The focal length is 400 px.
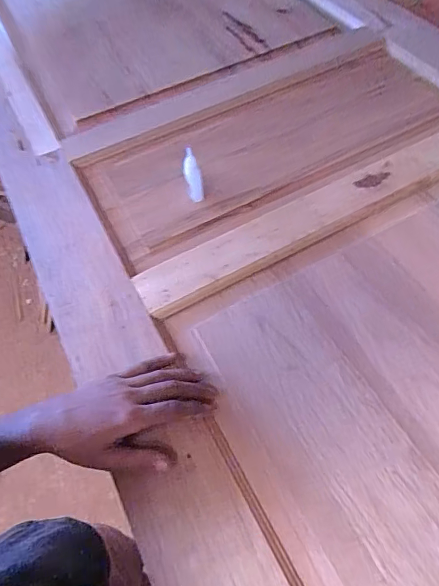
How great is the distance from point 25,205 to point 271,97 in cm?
43.4

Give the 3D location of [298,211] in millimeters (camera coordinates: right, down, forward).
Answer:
(109, -112, 551)

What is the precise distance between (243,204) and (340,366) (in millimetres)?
262

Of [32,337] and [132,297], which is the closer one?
[132,297]

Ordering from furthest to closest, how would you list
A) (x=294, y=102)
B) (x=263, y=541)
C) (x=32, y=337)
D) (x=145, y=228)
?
1. (x=32, y=337)
2. (x=294, y=102)
3. (x=145, y=228)
4. (x=263, y=541)

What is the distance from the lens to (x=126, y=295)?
49.3 cm

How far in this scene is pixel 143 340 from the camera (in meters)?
0.455

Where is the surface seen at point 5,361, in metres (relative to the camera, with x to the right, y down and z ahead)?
(-0.907, 0.291, 1.704)

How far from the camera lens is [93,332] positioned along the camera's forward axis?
468 mm

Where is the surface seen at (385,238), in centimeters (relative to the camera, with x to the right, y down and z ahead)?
(21.6, -7.1, 52.5)

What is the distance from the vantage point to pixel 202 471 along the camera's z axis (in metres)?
0.380

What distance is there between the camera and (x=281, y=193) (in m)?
0.581

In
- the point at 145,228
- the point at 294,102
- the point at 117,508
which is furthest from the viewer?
the point at 117,508

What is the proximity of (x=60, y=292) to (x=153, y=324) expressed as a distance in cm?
12.8

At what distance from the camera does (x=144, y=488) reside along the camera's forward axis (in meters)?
0.370

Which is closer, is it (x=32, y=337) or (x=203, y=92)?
(x=203, y=92)

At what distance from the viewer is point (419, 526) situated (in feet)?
1.170

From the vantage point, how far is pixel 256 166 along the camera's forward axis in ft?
1.998

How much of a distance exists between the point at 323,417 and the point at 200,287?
204mm

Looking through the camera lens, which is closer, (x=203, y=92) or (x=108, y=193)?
(x=108, y=193)

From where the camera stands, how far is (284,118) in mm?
660

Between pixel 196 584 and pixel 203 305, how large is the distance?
0.899 ft

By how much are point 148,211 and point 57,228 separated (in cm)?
12.8
